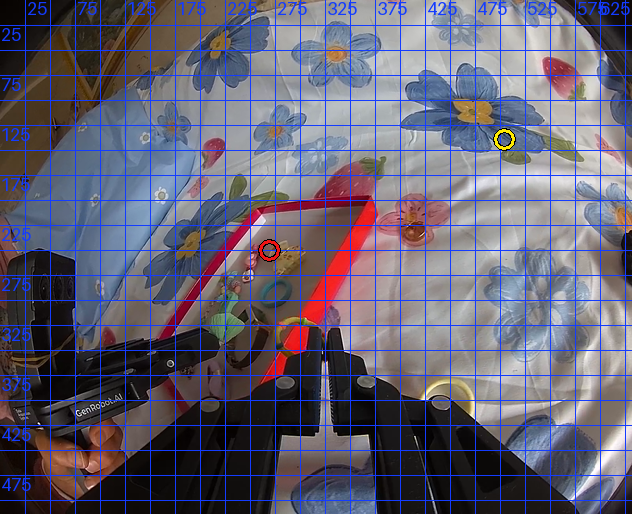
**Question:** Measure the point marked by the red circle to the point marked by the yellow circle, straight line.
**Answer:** Somewhere around 408 mm.

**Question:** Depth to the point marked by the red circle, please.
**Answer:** Maybe 329 mm.

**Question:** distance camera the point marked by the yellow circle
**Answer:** Looks like 260 mm.

